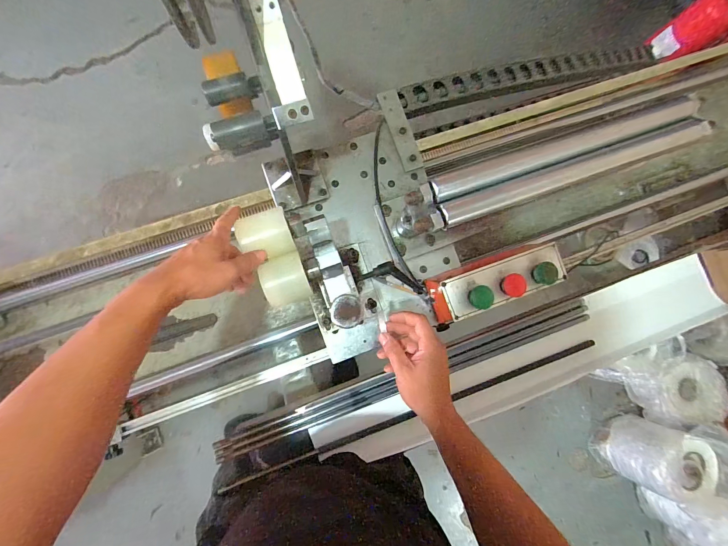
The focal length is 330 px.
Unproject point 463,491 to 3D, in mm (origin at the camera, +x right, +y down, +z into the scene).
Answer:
(125, 276, 421)

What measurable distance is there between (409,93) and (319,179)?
0.270 meters

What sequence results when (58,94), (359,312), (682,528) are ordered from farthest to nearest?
(58,94), (682,528), (359,312)

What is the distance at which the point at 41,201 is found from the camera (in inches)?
51.72

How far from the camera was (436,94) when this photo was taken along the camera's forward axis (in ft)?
2.293

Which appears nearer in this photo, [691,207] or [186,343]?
[186,343]

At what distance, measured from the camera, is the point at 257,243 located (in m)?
0.460

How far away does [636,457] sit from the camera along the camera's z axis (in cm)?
124.1

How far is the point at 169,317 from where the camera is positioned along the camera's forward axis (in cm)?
68.1

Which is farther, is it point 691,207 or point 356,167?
point 691,207

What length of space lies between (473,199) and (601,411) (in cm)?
143.6

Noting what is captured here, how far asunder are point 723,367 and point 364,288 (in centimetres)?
190.3

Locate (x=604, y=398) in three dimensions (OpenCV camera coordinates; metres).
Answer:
(1.057, 0.549, 1.462)

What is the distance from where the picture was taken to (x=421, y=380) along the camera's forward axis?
435 mm

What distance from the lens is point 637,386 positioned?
4.361ft

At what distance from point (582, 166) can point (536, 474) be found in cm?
137.1

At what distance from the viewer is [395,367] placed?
44.7 centimetres

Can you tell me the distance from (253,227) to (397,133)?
36.6cm

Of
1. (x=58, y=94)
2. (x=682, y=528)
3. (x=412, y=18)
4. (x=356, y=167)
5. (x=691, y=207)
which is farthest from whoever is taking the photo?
(x=412, y=18)

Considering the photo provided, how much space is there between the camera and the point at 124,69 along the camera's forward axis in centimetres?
133.7

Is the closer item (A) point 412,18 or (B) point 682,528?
(B) point 682,528

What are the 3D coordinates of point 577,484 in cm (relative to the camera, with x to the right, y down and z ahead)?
(90.1, 89.5, 140.8)

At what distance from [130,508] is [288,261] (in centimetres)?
138.5
